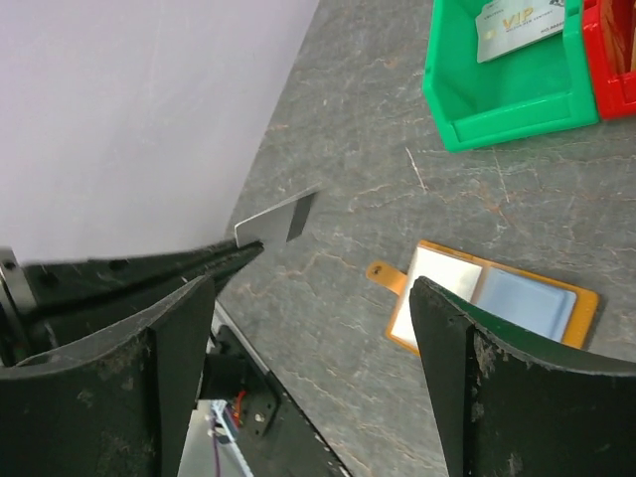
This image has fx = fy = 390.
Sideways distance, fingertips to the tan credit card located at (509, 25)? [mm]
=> Roughly 184 mm to the right.
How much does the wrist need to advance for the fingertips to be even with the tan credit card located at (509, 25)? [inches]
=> I'd say 11.6 in.
